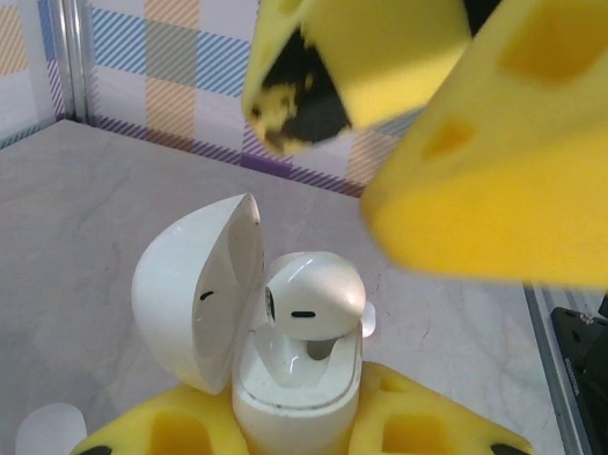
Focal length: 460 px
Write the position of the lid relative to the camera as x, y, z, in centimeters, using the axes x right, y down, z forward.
[-1.4, 0.7, 6.5]

